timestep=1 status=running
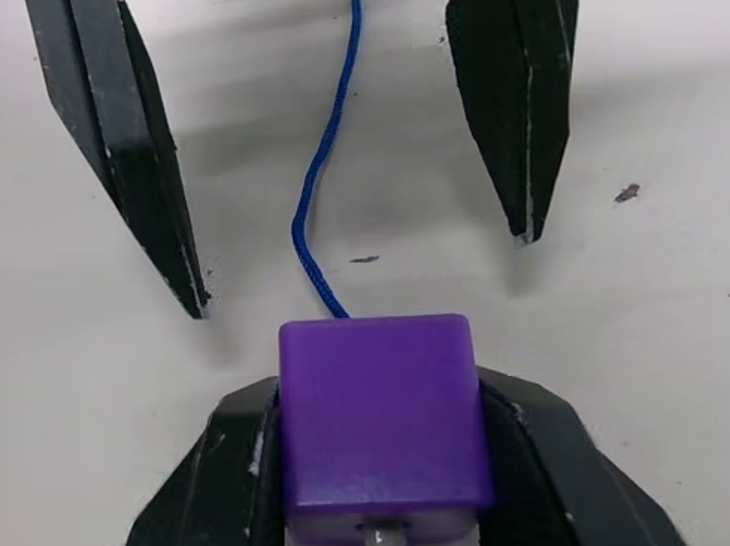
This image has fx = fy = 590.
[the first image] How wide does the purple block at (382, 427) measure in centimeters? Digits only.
3

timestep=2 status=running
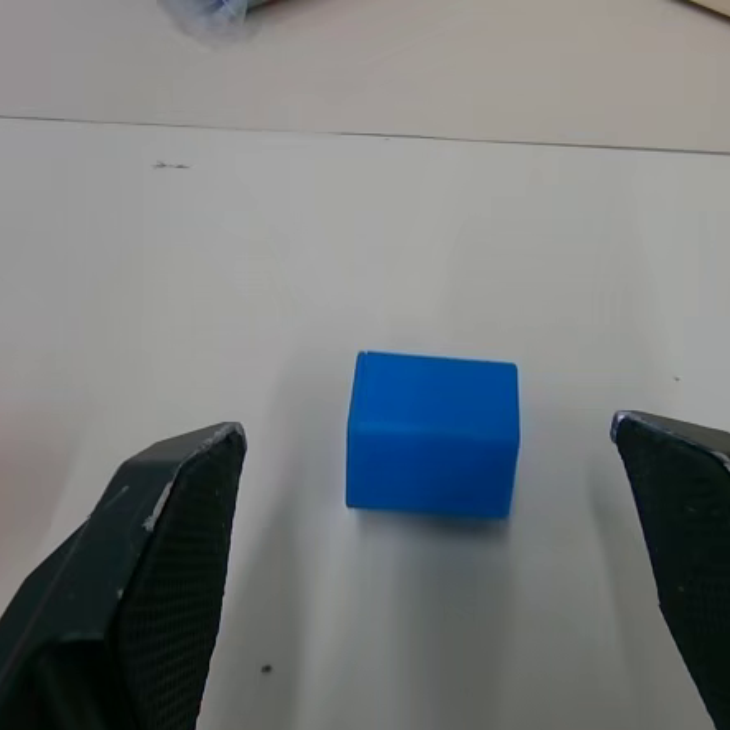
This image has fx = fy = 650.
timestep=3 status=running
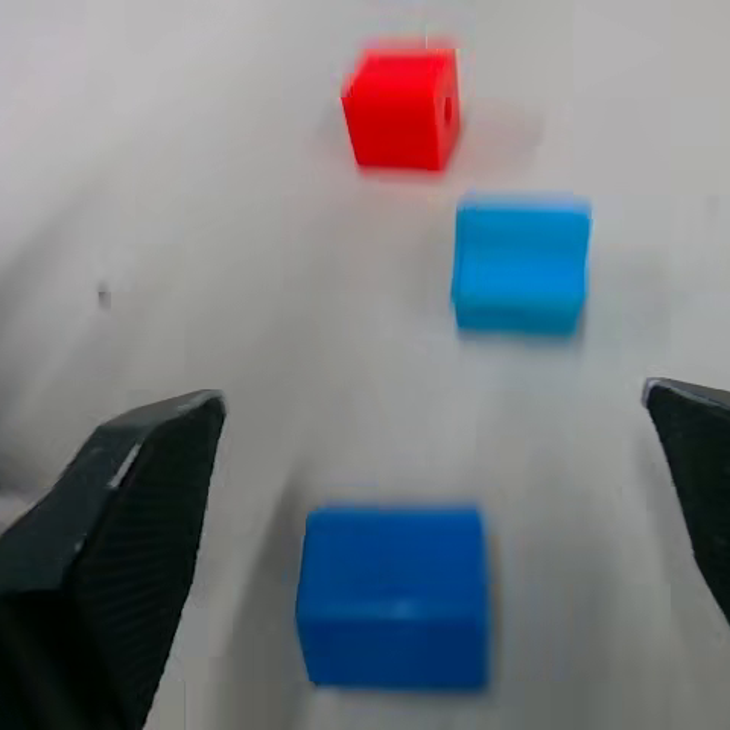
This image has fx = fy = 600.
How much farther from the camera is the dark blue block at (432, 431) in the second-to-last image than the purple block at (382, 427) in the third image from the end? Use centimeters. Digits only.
3

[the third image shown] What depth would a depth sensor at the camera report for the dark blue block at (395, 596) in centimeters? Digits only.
9

